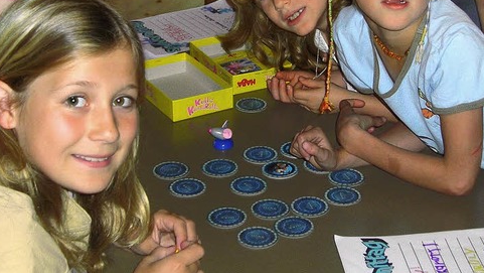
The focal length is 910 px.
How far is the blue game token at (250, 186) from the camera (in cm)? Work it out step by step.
Edge pixels: (230, 186), (266, 186)
Actual size ~ 5.1 cm
Apparent size = 266 - 230 = 36 px
Depth = focal length * actual size / apparent size = 910 * 5.1 / 36 = 128.9 cm
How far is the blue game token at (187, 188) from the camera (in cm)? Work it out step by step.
Edge pixels: (169, 188), (205, 188)
Actual size ~ 5.2 cm
Apparent size = 205 - 169 = 36 px
Depth = focal length * actual size / apparent size = 910 * 5.2 / 36 = 131.4 cm
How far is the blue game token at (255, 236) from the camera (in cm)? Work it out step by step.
Edge pixels: (237, 237), (277, 237)
Actual size ~ 5.1 cm
Apparent size = 277 - 237 = 40 px
Depth = focal length * actual size / apparent size = 910 * 5.1 / 40 = 116.0 cm
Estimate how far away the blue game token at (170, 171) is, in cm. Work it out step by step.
Edge pixels: (153, 171), (188, 171)
Actual size ~ 5.3 cm
Apparent size = 188 - 153 = 35 px
Depth = focal length * actual size / apparent size = 910 * 5.3 / 35 = 137.8 cm
